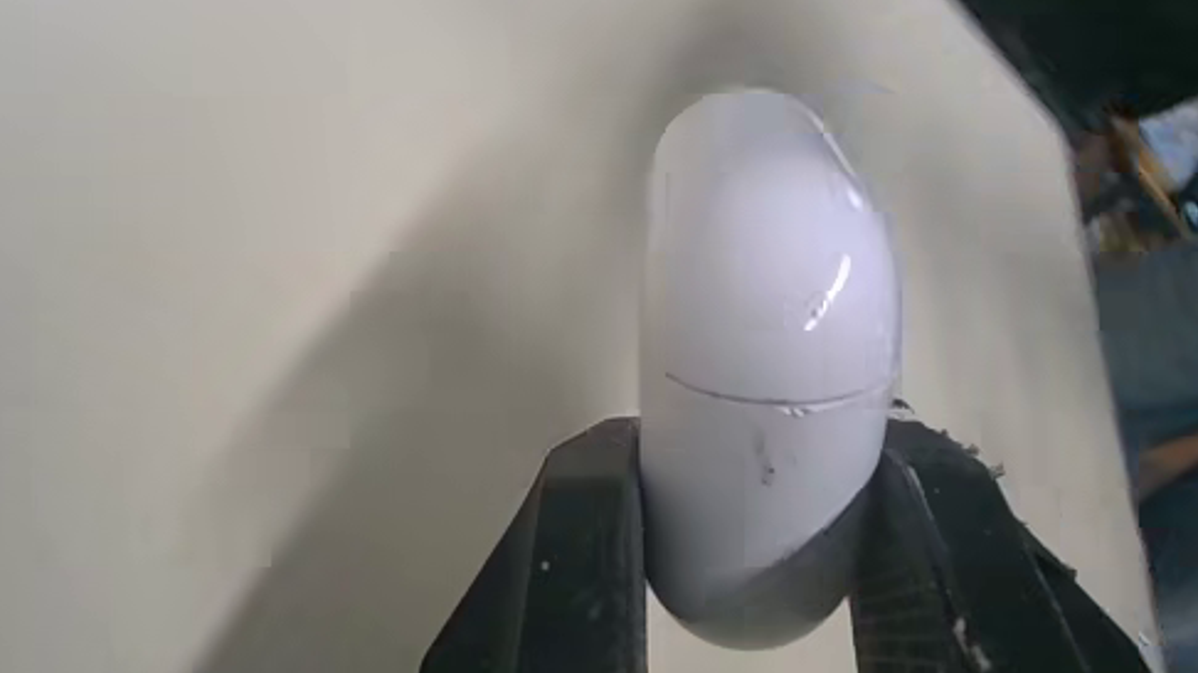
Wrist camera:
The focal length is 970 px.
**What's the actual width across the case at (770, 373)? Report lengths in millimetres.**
About 19 mm, judging by the image.

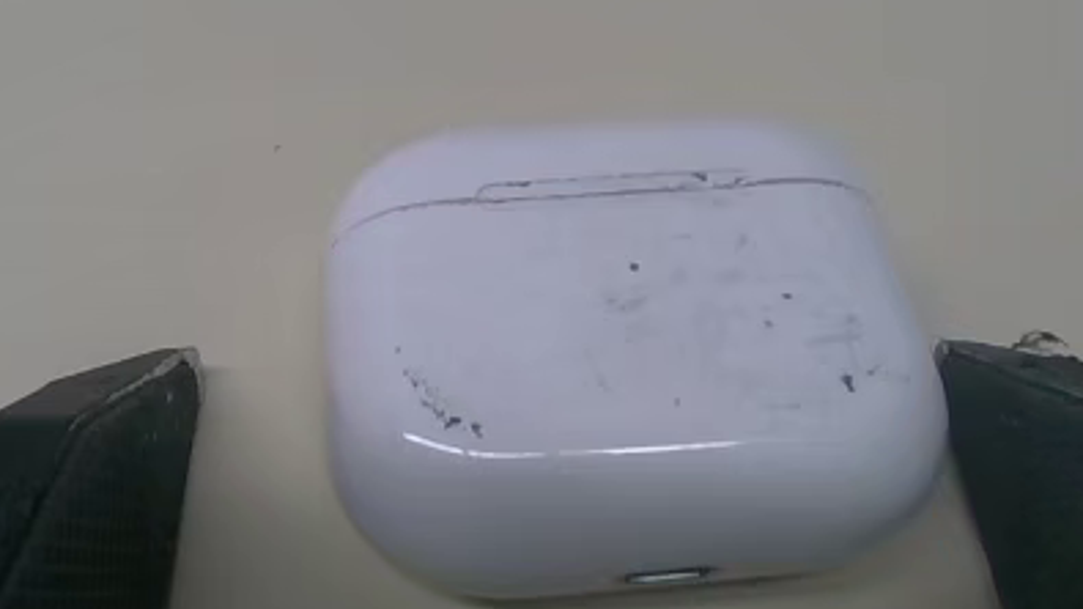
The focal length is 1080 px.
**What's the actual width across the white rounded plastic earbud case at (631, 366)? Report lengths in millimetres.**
About 50 mm, judging by the image.

